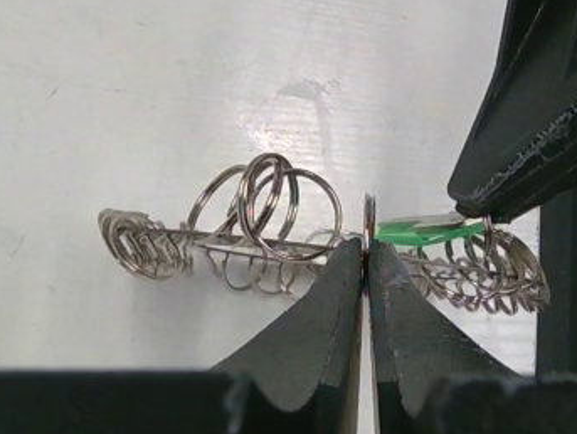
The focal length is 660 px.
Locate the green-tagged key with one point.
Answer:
[419,229]

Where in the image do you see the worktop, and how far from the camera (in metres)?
(167, 21), 0.309 metres

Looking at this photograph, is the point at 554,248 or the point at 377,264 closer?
the point at 377,264

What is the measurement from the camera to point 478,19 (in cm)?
31.4

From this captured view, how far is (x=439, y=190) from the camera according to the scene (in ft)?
0.982

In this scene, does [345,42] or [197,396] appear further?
[345,42]

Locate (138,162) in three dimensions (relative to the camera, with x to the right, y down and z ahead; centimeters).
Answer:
(-6.4, -2.4, 29.7)

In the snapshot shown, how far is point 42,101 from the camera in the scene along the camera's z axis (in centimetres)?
30.1

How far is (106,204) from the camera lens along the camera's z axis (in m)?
0.294

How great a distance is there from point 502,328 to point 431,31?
0.477 feet

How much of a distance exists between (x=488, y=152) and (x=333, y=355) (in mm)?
62

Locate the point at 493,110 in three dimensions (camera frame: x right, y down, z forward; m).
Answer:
(0.042, -0.022, 0.131)

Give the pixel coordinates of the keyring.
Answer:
(251, 221)

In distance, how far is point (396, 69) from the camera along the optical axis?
30.9cm

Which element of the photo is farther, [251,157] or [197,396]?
[251,157]

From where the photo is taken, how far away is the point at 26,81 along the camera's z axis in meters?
0.302

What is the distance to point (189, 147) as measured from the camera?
0.299m

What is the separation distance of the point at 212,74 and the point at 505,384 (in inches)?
11.23

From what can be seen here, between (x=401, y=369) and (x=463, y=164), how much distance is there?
0.224 ft

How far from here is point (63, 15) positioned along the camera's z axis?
1.009 ft
